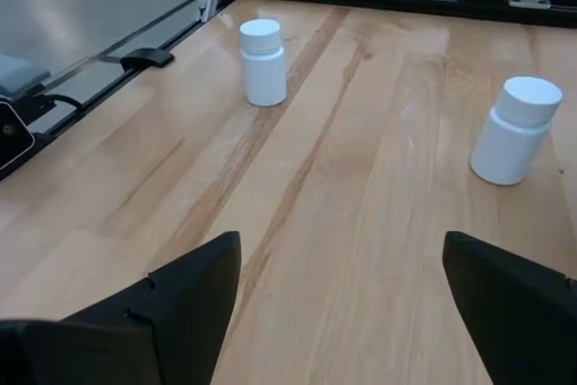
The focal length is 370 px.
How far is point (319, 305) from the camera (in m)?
0.21
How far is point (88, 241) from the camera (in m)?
0.25
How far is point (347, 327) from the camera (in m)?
0.20
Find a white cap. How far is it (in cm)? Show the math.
Pixel: (531, 96)
Edge pixels: (503, 90), (553, 113)
Apparent size = √((553 - 503)² + (113 - 90)²) = 55 px
True size ≈ 3.3 cm
Distance from the camera = focal length × true size / apparent size = 370 × 3.3 / 55 = 22.2 cm
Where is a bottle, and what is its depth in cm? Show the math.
Pixel: (515, 130)
Edge pixels: (489, 182), (540, 79)
Apparent size = √((540 - 489)² + (182 - 79)²) = 115 px
True size ≈ 7.8 cm
Distance from the camera = focal length × true size / apparent size = 370 × 7.8 / 115 = 25.1 cm
